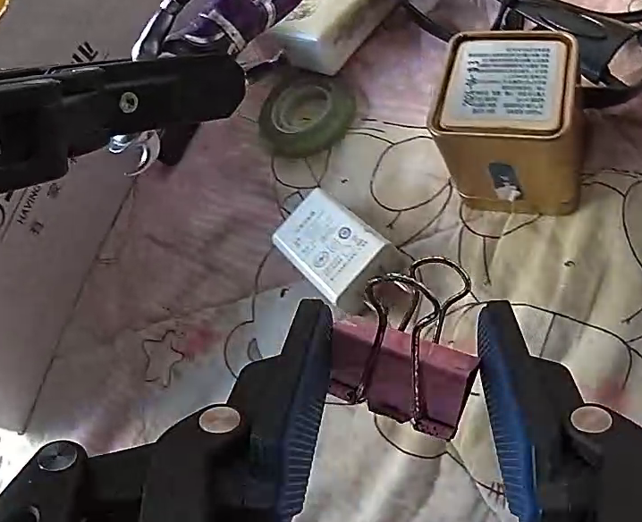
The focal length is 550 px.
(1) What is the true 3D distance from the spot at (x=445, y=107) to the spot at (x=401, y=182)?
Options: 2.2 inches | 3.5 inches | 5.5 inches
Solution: 2.2 inches
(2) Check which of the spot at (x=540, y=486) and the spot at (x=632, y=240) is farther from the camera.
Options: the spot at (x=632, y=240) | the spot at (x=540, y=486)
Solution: the spot at (x=632, y=240)
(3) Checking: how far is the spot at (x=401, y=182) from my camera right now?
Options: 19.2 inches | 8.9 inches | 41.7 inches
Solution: 8.9 inches
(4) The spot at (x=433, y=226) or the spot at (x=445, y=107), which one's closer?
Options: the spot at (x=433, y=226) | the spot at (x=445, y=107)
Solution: the spot at (x=445, y=107)
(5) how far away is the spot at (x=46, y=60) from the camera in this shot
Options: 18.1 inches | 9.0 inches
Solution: 9.0 inches
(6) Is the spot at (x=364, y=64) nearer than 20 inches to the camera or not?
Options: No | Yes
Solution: Yes
